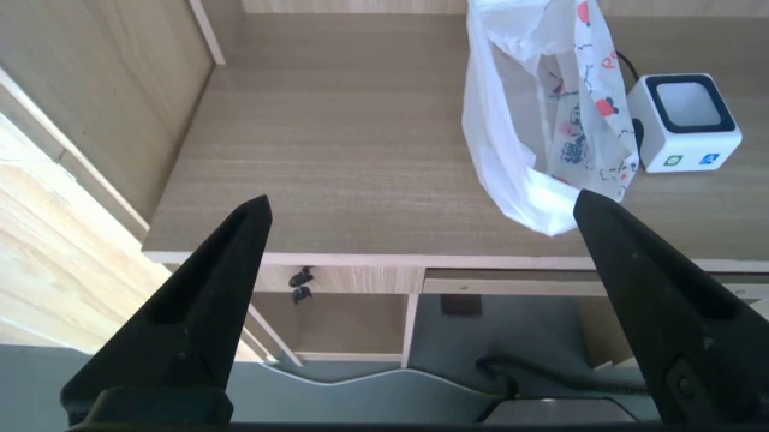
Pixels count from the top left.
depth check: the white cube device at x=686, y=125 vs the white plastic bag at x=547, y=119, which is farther white plastic bag
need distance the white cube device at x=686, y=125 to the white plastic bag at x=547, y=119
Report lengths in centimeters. 15.3
